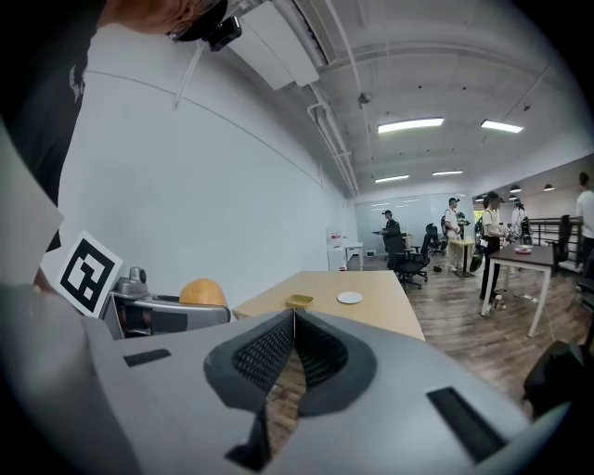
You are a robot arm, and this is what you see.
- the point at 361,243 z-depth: 3.57m
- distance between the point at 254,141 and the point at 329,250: 2.05m
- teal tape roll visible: false
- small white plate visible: true
